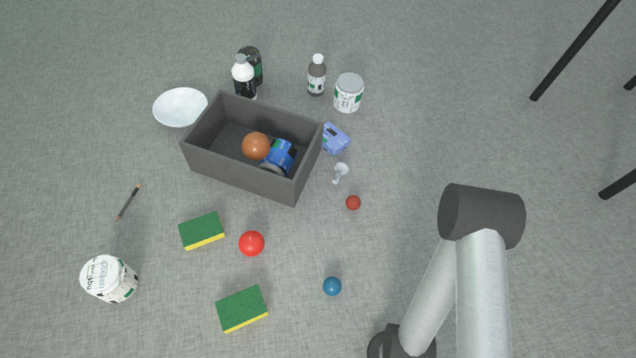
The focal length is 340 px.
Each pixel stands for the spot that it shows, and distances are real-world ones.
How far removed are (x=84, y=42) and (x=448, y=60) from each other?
1.26m

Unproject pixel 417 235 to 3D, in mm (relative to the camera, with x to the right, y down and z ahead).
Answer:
(250, 142, 864)

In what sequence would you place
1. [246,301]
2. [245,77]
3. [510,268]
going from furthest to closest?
[245,77] > [510,268] > [246,301]

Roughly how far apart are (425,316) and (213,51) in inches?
42.04

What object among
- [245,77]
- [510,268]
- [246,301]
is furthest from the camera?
[245,77]

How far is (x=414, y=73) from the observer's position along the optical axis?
46.66 inches

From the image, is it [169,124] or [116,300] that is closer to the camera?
[116,300]

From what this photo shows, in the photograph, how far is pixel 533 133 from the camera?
1.07m

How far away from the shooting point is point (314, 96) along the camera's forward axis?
109.4 centimetres

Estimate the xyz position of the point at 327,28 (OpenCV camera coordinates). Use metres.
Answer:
(0.036, -0.567, 1.289)

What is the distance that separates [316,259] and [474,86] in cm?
82.0

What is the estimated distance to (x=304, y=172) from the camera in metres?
0.86

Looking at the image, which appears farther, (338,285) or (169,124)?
(169,124)

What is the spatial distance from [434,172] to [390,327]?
51.6 centimetres

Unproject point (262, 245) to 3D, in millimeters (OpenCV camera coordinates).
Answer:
(-127, 152, 783)

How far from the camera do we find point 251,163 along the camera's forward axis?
943mm

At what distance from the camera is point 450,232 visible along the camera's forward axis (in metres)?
0.39

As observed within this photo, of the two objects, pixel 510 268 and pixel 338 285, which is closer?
pixel 338 285

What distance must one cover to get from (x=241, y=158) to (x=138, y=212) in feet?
0.95

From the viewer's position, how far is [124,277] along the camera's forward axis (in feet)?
2.28

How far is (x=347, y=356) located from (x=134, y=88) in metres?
0.97

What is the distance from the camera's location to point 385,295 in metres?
0.78

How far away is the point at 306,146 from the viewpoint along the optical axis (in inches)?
38.51
